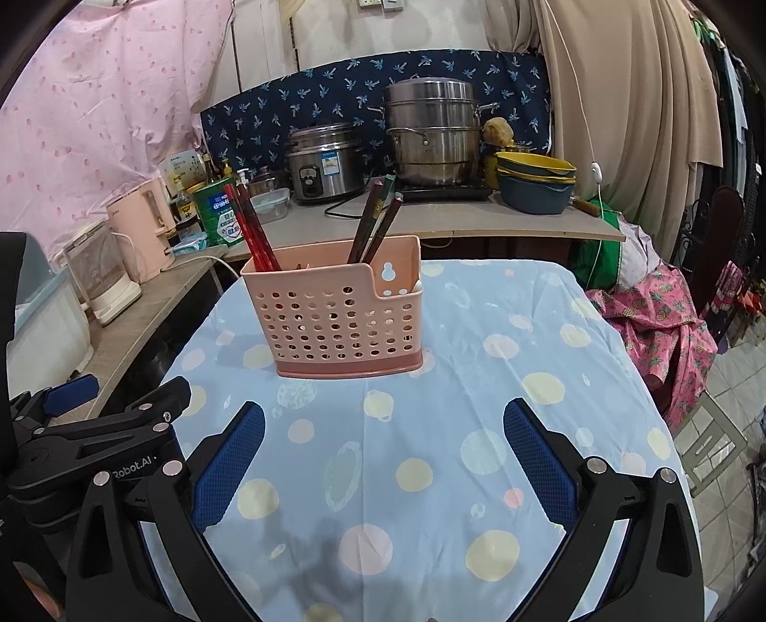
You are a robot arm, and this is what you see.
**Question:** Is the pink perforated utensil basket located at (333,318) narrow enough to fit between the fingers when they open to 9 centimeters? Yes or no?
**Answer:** no

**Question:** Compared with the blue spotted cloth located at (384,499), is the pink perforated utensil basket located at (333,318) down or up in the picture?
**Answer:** up

